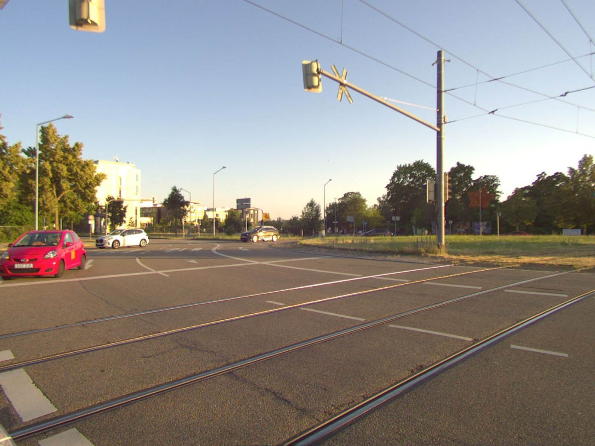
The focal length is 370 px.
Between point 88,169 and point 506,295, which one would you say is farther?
point 88,169

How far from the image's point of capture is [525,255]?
17109 millimetres

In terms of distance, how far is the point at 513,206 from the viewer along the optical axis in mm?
66819

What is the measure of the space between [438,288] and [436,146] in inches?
373

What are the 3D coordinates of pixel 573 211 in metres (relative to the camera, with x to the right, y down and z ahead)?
(43.36, -1.78, 62.28)

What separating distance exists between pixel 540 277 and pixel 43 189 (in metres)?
36.8

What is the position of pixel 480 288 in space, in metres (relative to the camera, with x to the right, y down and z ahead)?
(4.11, 1.44, 8.73)

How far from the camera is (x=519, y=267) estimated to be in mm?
12594

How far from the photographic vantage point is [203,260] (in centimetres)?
1609

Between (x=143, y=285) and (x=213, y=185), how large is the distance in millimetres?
46744

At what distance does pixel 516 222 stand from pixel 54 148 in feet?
229

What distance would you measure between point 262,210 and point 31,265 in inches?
2284

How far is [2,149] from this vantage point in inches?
905

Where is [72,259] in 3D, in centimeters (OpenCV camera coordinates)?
(-763, 120, 1204)

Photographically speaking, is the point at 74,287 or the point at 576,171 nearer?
the point at 74,287

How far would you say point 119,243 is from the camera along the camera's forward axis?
28412 mm

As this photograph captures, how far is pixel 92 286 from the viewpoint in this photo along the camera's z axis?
9.13 meters

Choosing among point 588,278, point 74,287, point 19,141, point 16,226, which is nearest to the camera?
point 74,287

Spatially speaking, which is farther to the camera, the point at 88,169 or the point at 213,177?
the point at 213,177

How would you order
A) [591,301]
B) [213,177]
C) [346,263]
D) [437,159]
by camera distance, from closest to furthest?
[591,301] → [346,263] → [437,159] → [213,177]

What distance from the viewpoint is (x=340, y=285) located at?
9.20 metres

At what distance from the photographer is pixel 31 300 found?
742 centimetres

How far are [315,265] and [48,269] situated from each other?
874 cm
